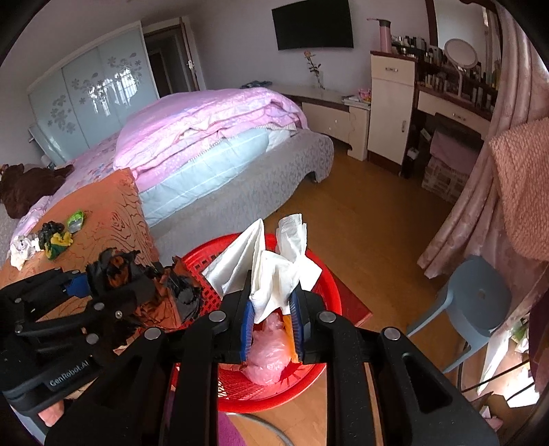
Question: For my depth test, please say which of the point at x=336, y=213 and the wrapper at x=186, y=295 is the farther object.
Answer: the point at x=336, y=213

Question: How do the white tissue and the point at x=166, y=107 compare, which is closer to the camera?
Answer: the white tissue

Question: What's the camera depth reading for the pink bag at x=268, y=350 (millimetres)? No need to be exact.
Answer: about 266mm

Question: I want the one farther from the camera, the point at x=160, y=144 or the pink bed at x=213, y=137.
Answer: the pink bed at x=213, y=137

